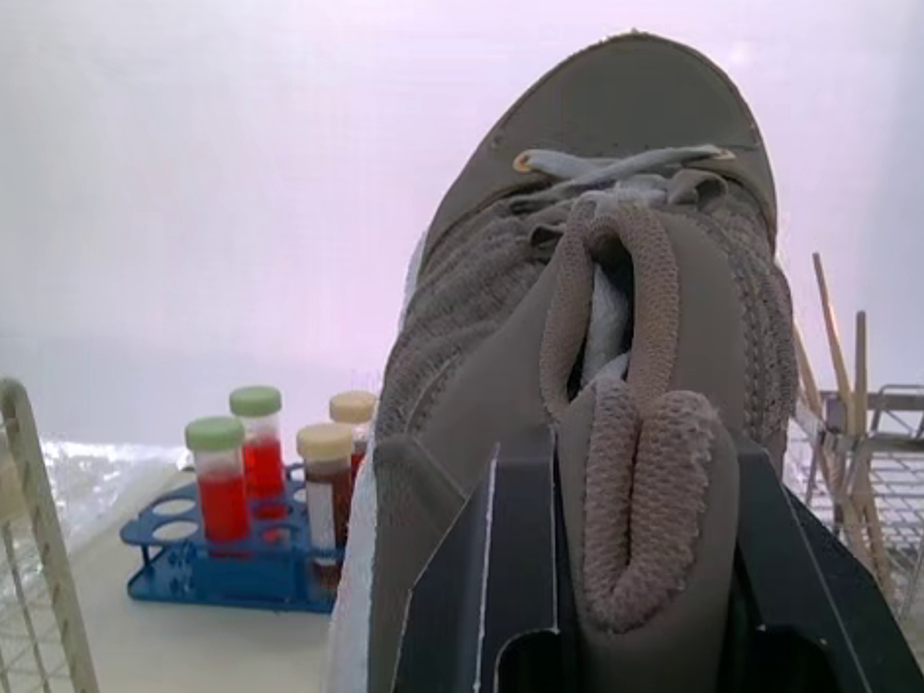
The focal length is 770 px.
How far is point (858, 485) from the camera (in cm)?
43.4
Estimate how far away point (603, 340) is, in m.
0.101
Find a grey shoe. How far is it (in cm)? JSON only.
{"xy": [599, 273], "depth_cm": 10.7}
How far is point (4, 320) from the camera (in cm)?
90.5
